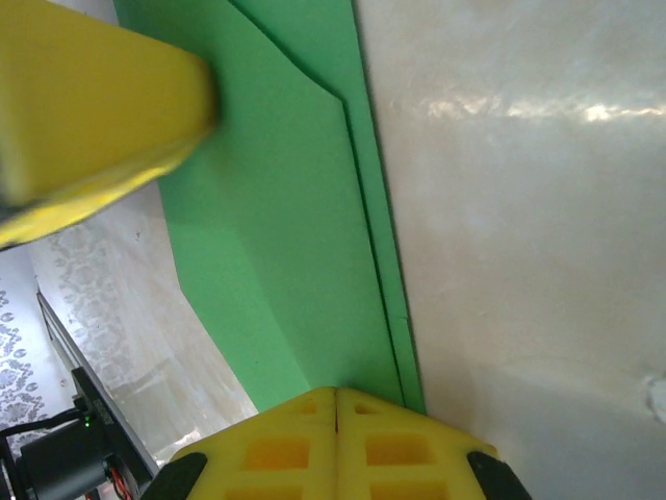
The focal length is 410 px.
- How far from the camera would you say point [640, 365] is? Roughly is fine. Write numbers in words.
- two inches
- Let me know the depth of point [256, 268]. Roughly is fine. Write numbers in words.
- four inches
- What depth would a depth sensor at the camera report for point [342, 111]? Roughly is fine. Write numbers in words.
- three inches
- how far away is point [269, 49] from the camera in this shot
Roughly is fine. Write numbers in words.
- three inches
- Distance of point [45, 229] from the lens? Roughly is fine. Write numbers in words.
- four inches
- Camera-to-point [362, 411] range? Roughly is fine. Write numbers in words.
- three inches
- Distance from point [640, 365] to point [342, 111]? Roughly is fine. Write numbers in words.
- two inches
